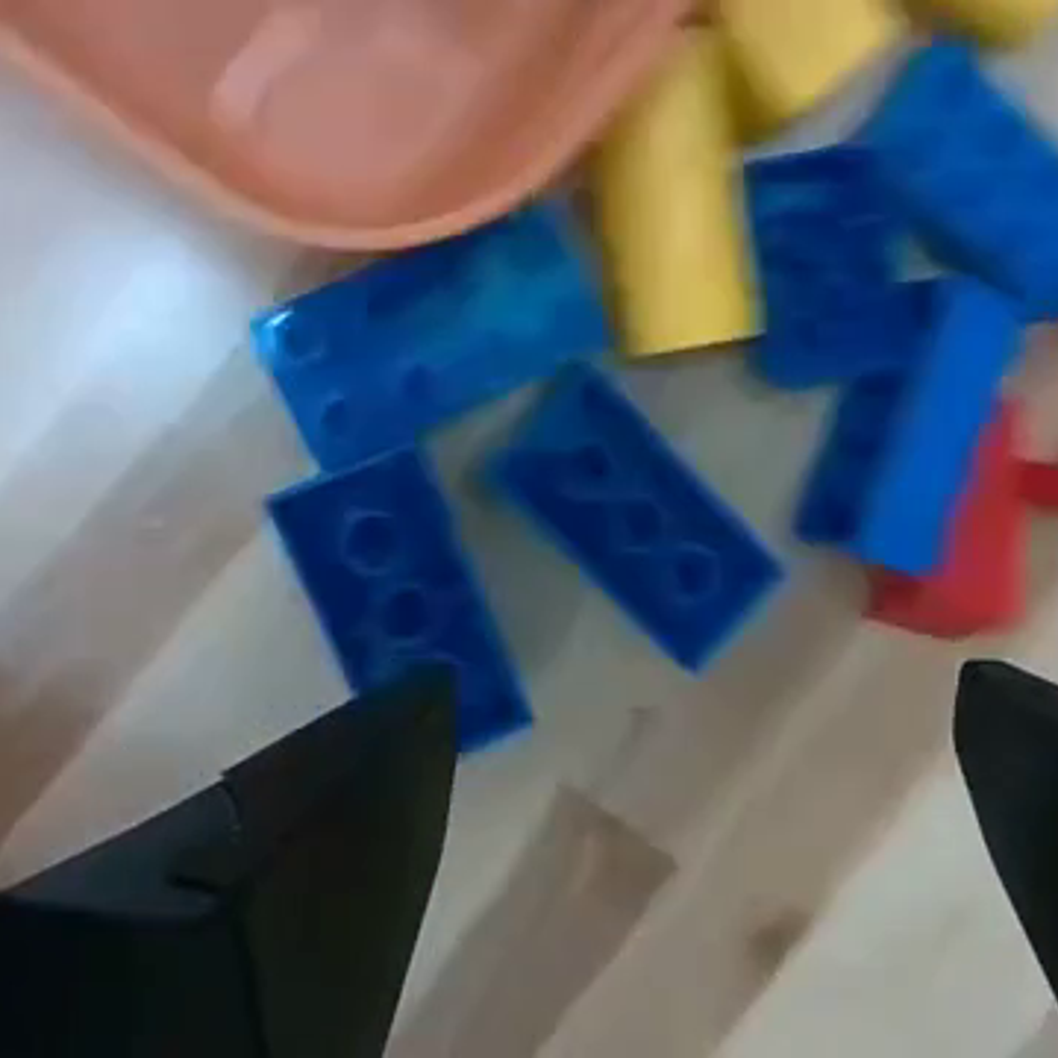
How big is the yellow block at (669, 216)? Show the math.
Actual size ≈ 4.9 cm
Endpoints: (651, 84), (689, 349)
Size in the image = √((689 - 651)² + (349 - 84)²) = 268 px
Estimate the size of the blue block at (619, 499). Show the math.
Actual size ≈ 6.3 cm
Endpoints: (533, 416), (744, 620)
Size in the image = √((744 - 533)² + (620 - 416)²) = 293 px
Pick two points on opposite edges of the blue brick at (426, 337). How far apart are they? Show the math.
Actual size ≈ 6.3 cm
Endpoints: (288, 401), (587, 264)
Size in the image = √((587 - 288)² + (401 - 264)²) = 329 px
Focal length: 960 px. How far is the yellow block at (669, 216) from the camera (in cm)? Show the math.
Depth = focal length · actual size / size in the image = 960 · 4.9 / 268 = 17.6 cm
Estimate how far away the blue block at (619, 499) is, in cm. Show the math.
Depth = focal length · actual size / size in the image = 960 · 6.3 / 293 = 20.6 cm
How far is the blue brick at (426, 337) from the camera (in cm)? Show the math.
Depth = focal length · actual size / size in the image = 960 · 6.3 / 329 = 18.4 cm
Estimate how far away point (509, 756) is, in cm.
22.0
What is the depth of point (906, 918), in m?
0.261
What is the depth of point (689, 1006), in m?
0.245
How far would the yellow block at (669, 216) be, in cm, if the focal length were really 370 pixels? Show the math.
Depth = focal length · actual size / size in the image = 370 · 4.9 / 268 = 6.8 cm
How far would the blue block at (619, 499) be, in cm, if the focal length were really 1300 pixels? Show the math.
Depth = focal length · actual size / size in the image = 1300 · 6.3 / 293 = 28.0 cm
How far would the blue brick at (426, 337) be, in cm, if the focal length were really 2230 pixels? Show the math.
Depth = focal length · actual size / size in the image = 2230 · 6.3 / 329 = 42.7 cm
